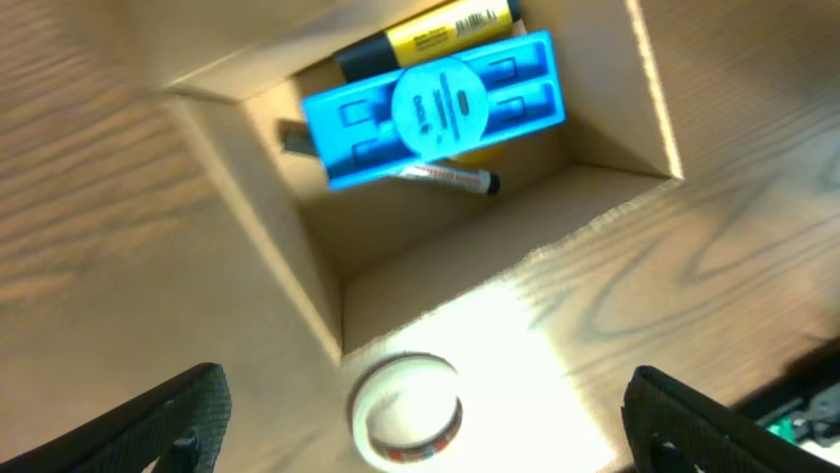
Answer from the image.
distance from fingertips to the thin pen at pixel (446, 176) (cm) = 19.0
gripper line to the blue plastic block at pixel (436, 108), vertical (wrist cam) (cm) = up by 3.3
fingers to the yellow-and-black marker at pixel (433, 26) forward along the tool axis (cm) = 20.2
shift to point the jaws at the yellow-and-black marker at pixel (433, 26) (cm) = right by 0.7 / up by 7.3
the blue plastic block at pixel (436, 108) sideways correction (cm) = right by 0.8
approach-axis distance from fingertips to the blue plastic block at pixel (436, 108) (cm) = 16.4
